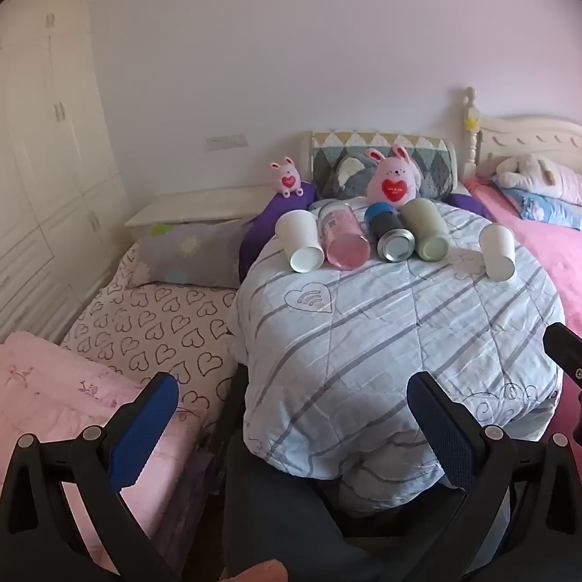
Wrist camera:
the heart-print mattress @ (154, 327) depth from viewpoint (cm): 97
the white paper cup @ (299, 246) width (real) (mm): 57
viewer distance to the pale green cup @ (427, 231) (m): 0.39
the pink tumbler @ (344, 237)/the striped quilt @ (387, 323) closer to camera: striped quilt
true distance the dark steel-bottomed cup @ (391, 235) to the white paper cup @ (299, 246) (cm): 14
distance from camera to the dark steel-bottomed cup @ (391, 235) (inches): 15
